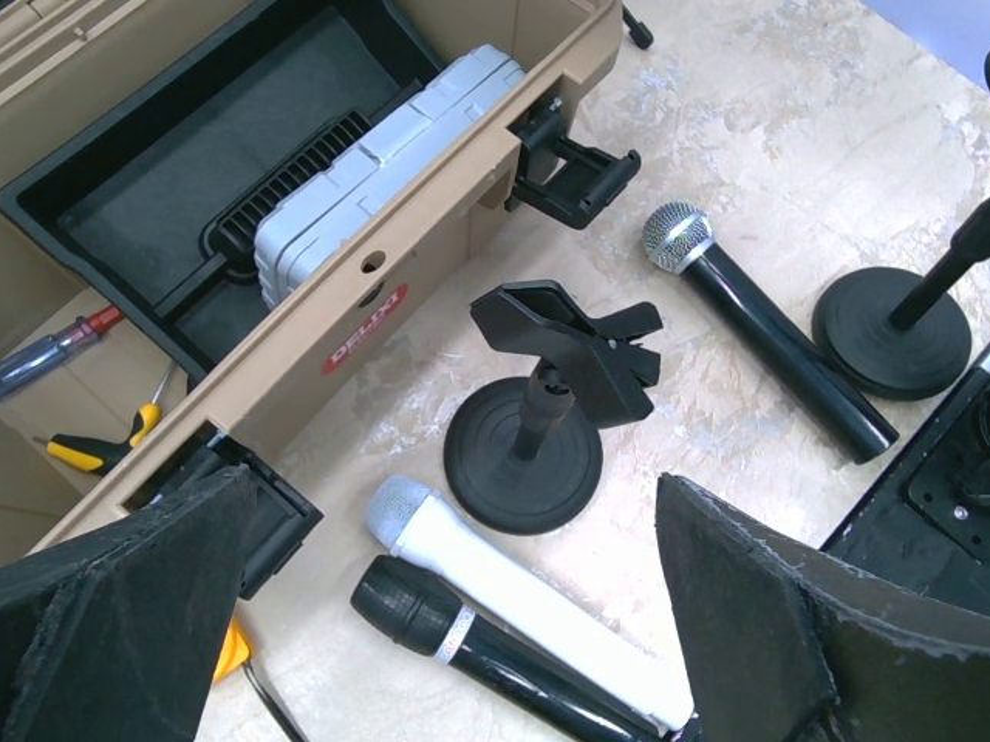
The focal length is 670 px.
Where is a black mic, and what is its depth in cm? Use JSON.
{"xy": [684, 251], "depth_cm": 48.1}
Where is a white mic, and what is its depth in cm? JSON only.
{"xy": [415, 524], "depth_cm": 40.6}
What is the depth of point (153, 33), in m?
0.393
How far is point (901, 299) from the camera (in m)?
0.502
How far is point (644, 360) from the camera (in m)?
0.266
